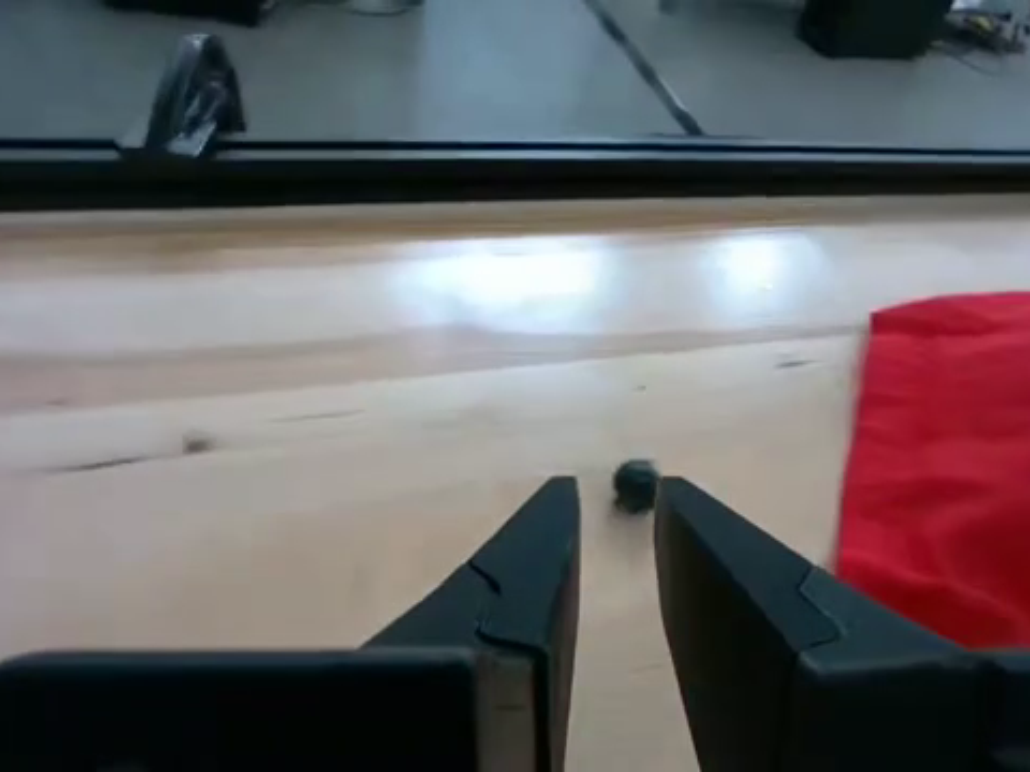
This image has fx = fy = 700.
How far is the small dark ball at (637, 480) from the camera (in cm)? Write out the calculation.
True size ≈ 1.6 cm
Opposite edges: (637, 459), (637, 513)
Size in the image = 513 - 459 = 54 px
Depth = focal length * true size / size in the image = 700 * 1.6 / 54 = 20.7 cm
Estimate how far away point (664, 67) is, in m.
2.59
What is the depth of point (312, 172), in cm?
25.8
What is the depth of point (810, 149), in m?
0.34
